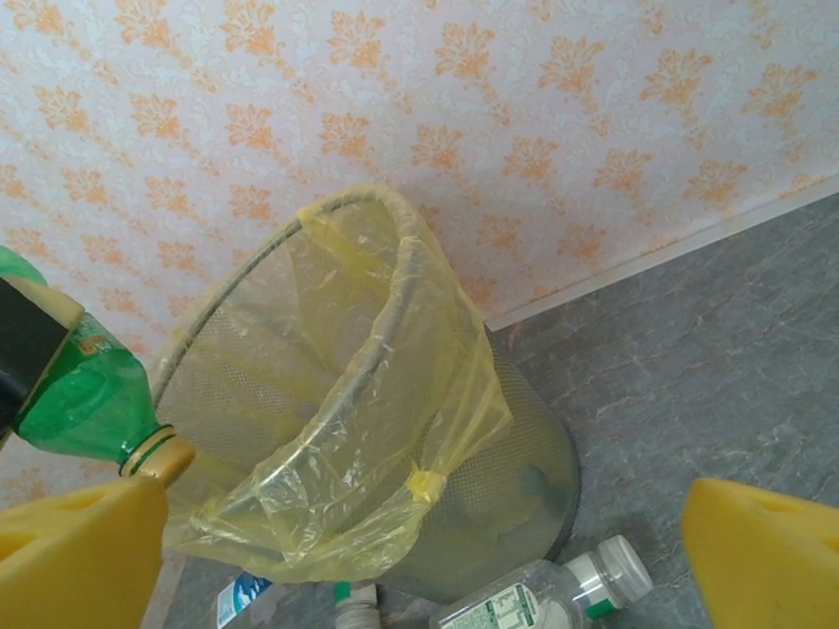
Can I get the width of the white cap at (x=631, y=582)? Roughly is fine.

About 23 mm

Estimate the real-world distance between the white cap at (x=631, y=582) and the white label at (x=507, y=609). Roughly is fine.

About 87 mm

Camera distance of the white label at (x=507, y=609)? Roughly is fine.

About 362 mm

